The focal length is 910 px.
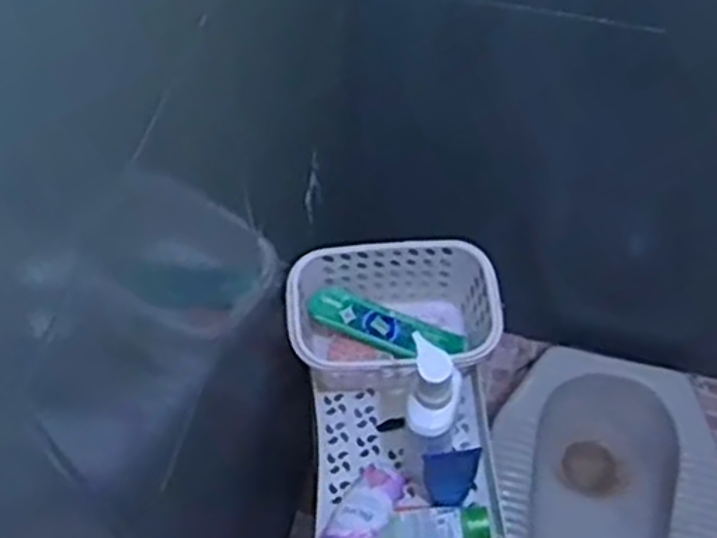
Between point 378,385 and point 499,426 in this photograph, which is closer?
point 378,385

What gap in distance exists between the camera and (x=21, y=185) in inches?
42.00

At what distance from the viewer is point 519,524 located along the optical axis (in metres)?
1.454

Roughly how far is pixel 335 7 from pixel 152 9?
0.695 feet

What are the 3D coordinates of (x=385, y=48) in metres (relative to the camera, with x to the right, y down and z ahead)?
(0.036, -0.294, 1.228)

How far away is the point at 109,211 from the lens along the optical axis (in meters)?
1.122

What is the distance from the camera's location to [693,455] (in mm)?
1524

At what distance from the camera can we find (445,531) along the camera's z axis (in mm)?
977

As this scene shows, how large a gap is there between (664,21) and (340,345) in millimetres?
817

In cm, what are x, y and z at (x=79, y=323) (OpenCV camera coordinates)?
(-31.7, 6.2, 103.3)

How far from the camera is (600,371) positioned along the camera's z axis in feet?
5.214

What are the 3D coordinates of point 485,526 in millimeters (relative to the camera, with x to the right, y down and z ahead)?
(136, 277, 978)

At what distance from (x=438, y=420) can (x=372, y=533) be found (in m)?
0.157

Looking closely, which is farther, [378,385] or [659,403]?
[659,403]

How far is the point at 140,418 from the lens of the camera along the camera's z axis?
3.694ft

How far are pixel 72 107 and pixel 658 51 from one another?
0.964 m

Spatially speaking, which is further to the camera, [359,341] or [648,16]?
[648,16]

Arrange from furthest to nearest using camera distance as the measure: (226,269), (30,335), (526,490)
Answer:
1. (526,490)
2. (226,269)
3. (30,335)

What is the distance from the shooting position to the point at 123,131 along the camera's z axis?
3.595ft

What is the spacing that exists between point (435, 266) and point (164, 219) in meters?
0.347

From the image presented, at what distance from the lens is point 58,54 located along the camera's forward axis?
104.4cm

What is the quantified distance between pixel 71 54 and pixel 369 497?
604 mm

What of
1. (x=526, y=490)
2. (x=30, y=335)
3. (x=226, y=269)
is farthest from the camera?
(x=526, y=490)
